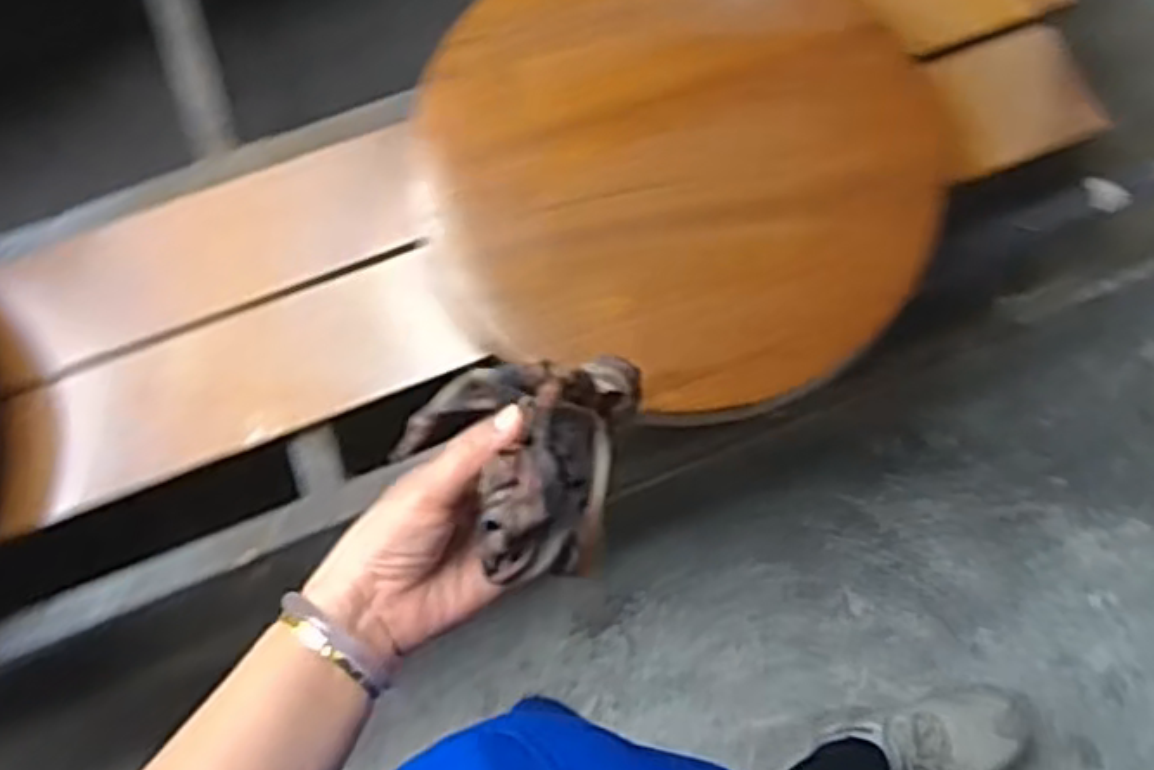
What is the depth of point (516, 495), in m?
0.498
